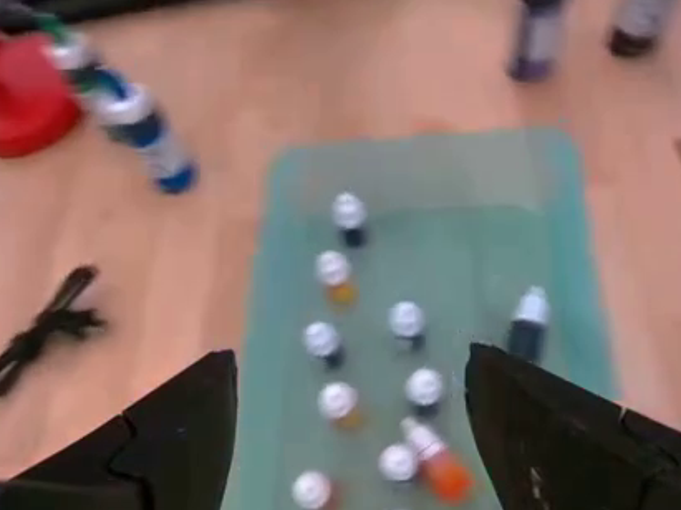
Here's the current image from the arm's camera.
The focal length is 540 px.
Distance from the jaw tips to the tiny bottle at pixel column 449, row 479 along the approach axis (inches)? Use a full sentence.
In the gripper's forward direction, the gap from the tips to the tiny bottle at pixel column 449, row 479 measures 5.8 inches.

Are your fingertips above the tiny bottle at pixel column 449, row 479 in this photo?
Yes.

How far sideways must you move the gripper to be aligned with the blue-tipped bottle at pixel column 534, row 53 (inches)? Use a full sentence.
The left/right gap between the gripper fingers and the blue-tipped bottle at pixel column 534, row 53 measures 6.8 inches to the right.

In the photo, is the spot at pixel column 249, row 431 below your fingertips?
Yes.

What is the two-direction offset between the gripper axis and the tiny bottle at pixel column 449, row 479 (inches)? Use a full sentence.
The sideways and vertical offset from the gripper's axis to the tiny bottle at pixel column 449, row 479 is 3.0 inches to the right and 6.3 inches down.

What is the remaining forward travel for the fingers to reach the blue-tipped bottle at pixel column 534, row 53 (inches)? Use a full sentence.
The approach depth from the fingertips to the blue-tipped bottle at pixel column 534, row 53 is about 13.7 inches.

